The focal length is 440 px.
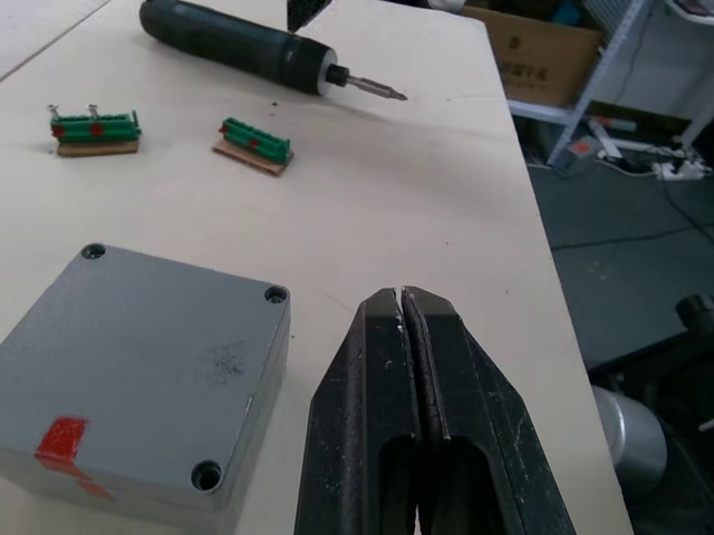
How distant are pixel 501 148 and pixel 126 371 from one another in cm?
30.6

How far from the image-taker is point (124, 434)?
116mm

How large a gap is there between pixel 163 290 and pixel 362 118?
0.778 ft

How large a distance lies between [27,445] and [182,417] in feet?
0.12

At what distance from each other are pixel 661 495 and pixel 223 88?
438 millimetres

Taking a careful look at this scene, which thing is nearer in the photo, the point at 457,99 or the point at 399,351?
the point at 399,351

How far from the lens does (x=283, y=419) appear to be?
0.18m

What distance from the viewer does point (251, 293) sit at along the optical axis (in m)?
0.15

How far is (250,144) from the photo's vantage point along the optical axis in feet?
0.92

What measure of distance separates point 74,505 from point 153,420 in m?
0.07

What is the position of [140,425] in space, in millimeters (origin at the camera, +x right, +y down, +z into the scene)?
(-59, 44, 118)

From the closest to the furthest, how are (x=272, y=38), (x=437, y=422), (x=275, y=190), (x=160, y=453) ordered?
1. (x=437, y=422)
2. (x=160, y=453)
3. (x=275, y=190)
4. (x=272, y=38)

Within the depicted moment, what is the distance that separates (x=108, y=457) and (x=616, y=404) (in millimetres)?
343

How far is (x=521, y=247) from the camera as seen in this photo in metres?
0.27

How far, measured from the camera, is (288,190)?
276 mm

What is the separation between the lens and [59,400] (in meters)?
0.12

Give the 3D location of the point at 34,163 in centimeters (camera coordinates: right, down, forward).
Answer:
(-19.5, -6.2, 26.1)

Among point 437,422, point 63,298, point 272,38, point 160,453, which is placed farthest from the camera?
point 272,38

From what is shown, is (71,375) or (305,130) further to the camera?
(305,130)

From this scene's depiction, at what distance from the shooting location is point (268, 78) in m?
0.35

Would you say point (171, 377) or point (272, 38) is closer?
point (171, 377)

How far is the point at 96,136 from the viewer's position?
0.27 m

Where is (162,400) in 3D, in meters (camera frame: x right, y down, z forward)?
(-0.055, 0.038, 0.124)
